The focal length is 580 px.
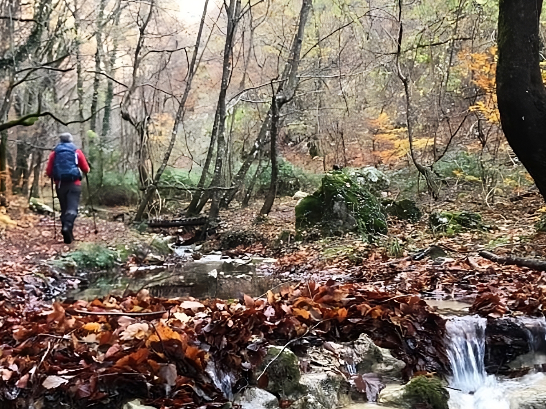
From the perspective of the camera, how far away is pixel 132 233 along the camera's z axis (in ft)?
49.9

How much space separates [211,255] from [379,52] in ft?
26.7

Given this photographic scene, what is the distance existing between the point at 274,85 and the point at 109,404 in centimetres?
1497

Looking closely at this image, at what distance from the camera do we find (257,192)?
2142 centimetres

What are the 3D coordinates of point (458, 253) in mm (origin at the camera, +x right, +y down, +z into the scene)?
(2805, 747, 8865)

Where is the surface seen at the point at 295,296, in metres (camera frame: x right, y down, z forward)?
(0.21, 0.88, 5.47)

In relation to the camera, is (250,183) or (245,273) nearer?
(245,273)

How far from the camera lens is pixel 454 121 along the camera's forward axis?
57.0ft

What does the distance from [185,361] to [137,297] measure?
7.32ft

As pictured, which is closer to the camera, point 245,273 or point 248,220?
point 245,273

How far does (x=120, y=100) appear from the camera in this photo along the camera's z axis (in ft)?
110

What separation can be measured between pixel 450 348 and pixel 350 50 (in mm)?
18114

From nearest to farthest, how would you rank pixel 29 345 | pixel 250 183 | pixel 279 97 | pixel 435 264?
pixel 29 345 < pixel 435 264 < pixel 279 97 < pixel 250 183

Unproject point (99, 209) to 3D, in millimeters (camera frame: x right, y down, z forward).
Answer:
(-6730, 199, 22133)

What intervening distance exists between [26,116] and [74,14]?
4.35m

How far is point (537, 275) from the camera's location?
679 centimetres

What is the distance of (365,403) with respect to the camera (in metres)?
4.38

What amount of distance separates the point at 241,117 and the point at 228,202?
4.96 metres

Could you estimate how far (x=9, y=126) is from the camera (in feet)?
43.2

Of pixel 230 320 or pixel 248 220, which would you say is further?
pixel 248 220

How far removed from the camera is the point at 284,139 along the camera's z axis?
27.2 meters

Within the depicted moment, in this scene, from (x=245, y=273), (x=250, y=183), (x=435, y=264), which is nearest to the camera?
(x=435, y=264)

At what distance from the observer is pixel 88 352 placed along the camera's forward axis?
3.89m
